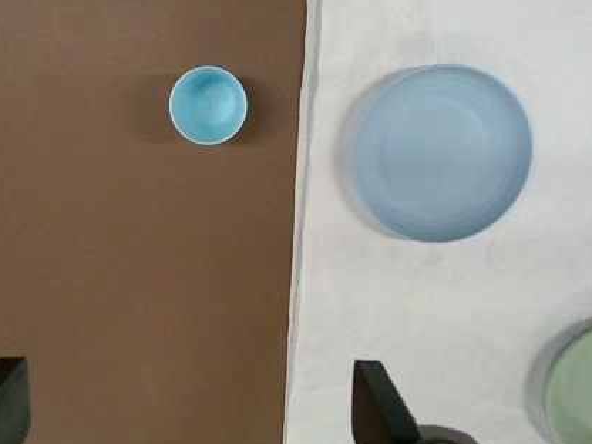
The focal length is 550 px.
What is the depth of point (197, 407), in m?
0.683
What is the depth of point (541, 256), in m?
0.638
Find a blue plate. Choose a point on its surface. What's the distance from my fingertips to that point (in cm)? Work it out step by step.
Where the fingertips would meet: at (190, 392), depth: about 16.4 cm
Blue plate: at (443, 138), depth: about 61.3 cm
Ahead = object depth - fingertip depth = 61.3 - 16.4 = 44.9 cm
Right of the fingertips: about 25.4 cm
Down from the fingertips: about -11.3 cm
Total distance = sqrt(ahead^2 + right^2 + down^2) = sqrt(44.9^2 + 25.4^2 + (-11.3)^2) = 52.8 cm
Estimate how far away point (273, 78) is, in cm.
61.4
